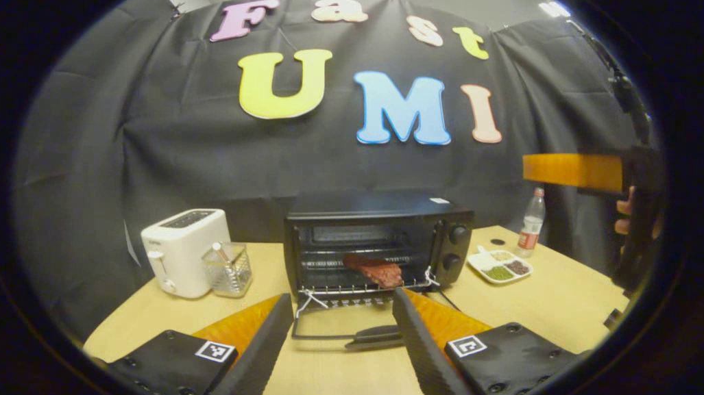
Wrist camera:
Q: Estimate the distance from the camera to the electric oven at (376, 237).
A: 62.4 cm.
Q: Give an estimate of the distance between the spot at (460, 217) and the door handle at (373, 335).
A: 28.6 cm.
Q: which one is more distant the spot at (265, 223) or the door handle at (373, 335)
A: The spot at (265, 223).
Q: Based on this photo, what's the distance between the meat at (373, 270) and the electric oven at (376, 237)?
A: 24.2 cm.
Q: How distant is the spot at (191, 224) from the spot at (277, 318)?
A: 40.0 cm.
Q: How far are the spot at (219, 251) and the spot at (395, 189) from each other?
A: 60.2 cm.
